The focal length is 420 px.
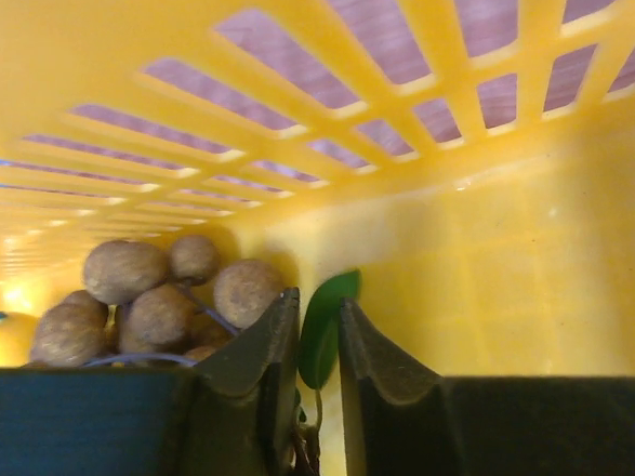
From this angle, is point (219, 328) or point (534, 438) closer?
point (534, 438)

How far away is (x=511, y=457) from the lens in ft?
0.100

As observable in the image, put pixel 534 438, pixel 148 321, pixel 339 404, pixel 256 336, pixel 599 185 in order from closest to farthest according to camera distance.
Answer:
pixel 534 438 → pixel 256 336 → pixel 599 185 → pixel 148 321 → pixel 339 404

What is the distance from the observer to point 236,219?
0.180 m

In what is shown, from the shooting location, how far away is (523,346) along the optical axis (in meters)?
0.132

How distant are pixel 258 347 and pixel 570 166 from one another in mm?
103

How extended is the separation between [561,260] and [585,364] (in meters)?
0.032

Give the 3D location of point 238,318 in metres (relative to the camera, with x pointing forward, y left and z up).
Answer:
(0.147, 0.027, -0.028)

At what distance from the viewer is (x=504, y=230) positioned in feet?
0.434

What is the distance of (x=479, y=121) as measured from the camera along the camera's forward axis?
115 millimetres

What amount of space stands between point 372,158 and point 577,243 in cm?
6.6

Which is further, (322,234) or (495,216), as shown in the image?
(322,234)

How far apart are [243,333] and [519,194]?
93 millimetres

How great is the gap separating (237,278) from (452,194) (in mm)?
80

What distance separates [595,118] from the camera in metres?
0.115

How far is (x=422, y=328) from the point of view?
5.78 inches

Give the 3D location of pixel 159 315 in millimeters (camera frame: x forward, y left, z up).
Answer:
(147, 55, -27)

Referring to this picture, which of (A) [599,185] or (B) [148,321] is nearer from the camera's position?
(A) [599,185]

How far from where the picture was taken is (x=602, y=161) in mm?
119

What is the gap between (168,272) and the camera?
0.539 ft

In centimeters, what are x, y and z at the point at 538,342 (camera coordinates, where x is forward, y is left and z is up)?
(13.0, -6.9, -3.3)

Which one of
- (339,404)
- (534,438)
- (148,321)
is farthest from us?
(339,404)

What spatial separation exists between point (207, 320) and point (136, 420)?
0.135 metres
